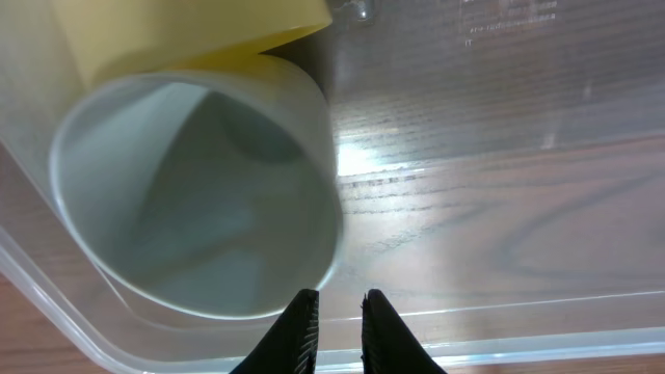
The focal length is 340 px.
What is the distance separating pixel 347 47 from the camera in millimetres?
143

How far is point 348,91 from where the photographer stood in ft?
0.50

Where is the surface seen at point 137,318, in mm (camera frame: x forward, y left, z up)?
(245, 145, -96)

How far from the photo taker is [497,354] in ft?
0.84

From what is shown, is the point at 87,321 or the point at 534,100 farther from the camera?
the point at 87,321

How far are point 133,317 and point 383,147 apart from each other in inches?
8.68

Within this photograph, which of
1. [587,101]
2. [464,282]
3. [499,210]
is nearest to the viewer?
[587,101]

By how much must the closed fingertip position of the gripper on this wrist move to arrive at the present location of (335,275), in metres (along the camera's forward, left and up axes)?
(0.121, -0.001, -0.023)

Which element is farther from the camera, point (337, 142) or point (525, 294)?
point (525, 294)

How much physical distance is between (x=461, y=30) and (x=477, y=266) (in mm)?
138

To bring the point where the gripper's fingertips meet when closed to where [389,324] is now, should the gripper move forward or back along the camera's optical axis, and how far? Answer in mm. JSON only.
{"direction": "back", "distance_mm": 24}

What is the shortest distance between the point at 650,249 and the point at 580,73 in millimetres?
130

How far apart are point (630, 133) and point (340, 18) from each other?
0.484ft

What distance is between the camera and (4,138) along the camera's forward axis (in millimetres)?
172

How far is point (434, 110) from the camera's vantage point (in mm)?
157

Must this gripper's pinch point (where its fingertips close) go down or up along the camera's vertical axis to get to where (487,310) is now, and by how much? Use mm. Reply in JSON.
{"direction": "down", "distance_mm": 50}

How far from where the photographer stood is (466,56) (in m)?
0.14

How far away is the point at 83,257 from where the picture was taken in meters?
0.21

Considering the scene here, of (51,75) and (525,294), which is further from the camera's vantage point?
(525,294)

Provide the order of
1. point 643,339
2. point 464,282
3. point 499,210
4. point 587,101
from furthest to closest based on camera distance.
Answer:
point 643,339
point 464,282
point 499,210
point 587,101

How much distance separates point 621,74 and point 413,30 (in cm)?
9.4

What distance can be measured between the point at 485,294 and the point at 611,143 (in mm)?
114

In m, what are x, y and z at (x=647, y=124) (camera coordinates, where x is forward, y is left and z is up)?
(0.157, -0.147, 0.030)

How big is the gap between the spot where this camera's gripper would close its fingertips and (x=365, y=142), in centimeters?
9.2

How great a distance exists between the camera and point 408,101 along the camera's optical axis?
155 millimetres

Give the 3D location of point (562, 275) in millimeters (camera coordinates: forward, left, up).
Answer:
(211, -143, -56)

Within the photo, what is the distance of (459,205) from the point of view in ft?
0.61
